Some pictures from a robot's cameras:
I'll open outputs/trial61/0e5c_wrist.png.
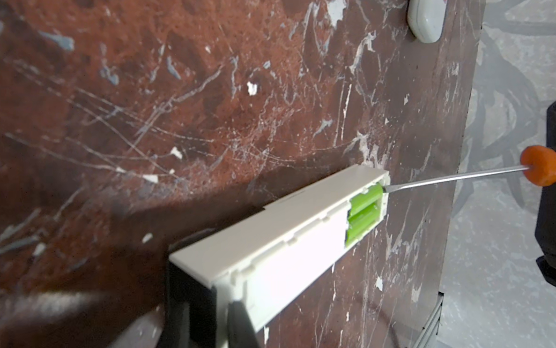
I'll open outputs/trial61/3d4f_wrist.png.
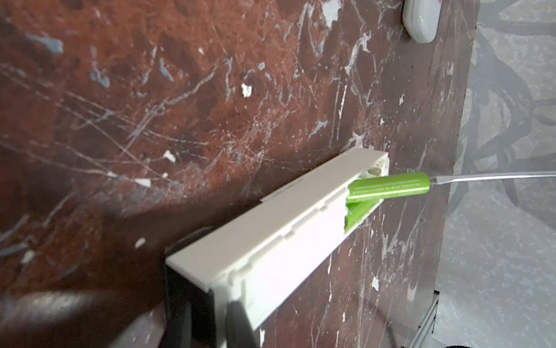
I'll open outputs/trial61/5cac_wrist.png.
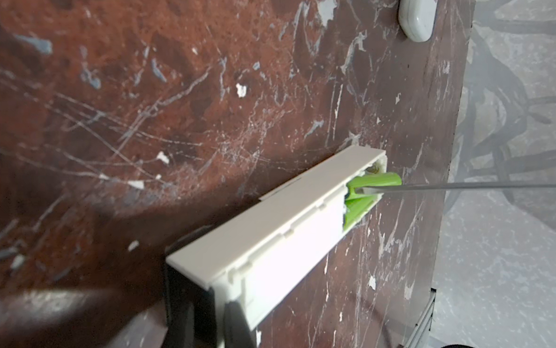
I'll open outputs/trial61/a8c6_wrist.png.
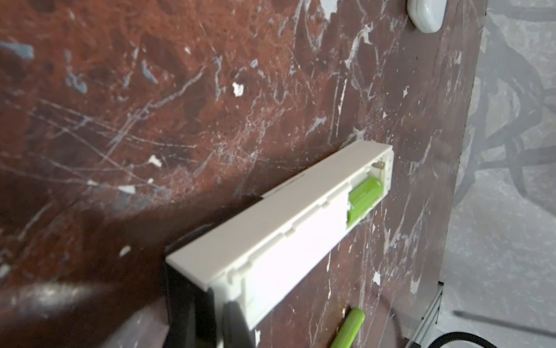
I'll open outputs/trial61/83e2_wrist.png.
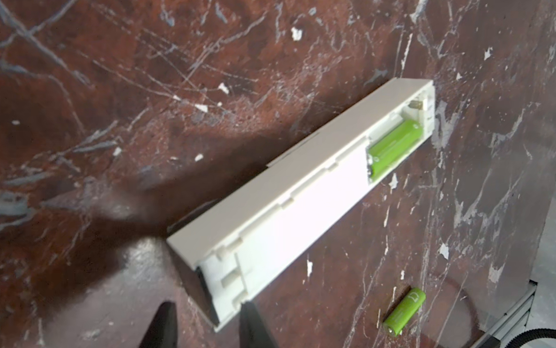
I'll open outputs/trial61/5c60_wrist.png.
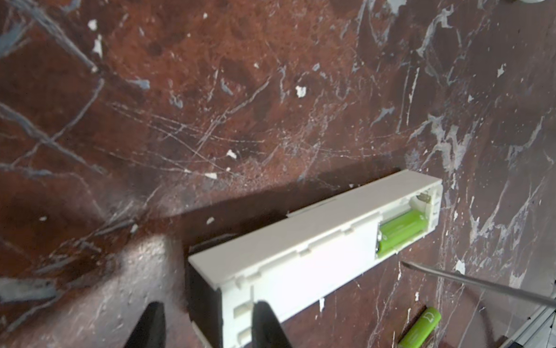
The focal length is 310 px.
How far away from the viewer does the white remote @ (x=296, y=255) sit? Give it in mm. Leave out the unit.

128

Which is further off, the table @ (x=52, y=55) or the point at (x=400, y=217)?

point at (x=400, y=217)

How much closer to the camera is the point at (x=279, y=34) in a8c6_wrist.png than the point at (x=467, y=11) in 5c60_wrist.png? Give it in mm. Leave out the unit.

94

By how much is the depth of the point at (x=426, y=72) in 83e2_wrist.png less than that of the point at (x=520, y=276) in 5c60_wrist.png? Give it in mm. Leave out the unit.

260

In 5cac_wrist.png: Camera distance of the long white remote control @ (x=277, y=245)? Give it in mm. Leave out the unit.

112

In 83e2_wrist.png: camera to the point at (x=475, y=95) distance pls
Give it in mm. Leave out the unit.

287

